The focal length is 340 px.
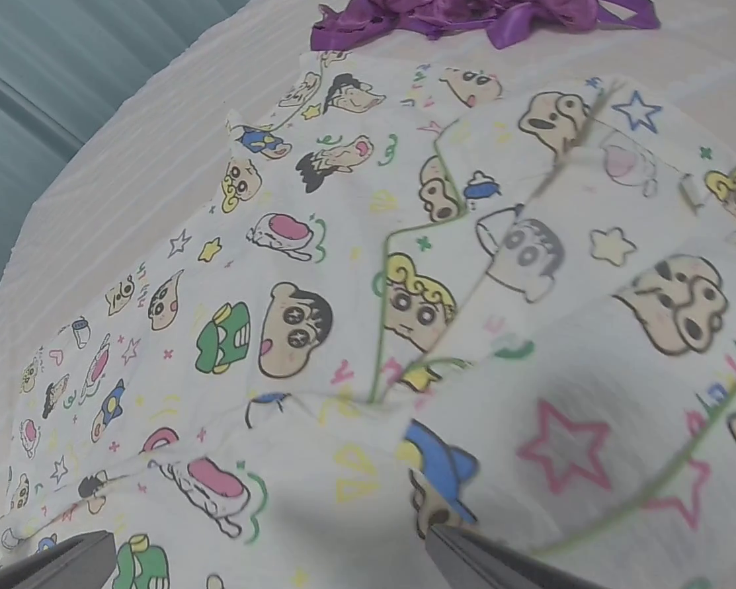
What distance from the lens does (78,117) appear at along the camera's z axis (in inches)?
39.72

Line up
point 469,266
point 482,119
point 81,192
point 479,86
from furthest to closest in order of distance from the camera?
point 81,192 > point 479,86 > point 482,119 > point 469,266

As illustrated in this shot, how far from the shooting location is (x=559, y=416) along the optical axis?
88 millimetres

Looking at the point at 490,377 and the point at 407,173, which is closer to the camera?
the point at 490,377

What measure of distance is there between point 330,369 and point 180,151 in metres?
0.403

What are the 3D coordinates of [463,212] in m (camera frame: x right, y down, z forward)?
(0.050, -0.042, 0.184)

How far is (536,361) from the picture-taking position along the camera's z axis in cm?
9.9

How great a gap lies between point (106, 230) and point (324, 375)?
423 millimetres

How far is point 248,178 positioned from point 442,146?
15.2cm

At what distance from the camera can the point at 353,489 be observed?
4.77 inches

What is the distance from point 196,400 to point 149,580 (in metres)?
0.109

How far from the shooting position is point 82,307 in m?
0.305

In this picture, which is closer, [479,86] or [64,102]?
[479,86]

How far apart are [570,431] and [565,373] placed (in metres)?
0.016

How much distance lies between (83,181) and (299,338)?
0.802m

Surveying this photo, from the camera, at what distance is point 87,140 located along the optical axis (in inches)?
42.66

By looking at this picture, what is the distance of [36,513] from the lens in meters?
0.143

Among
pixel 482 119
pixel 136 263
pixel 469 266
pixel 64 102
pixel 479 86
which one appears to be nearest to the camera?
pixel 469 266

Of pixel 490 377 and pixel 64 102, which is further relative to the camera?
pixel 64 102

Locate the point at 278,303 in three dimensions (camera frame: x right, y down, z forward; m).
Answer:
(-0.049, 0.004, 0.188)

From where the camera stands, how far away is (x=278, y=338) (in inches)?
6.88

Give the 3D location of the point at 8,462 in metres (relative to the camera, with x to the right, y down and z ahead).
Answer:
(-0.414, 0.185, 0.222)

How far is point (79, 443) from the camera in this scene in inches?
7.66
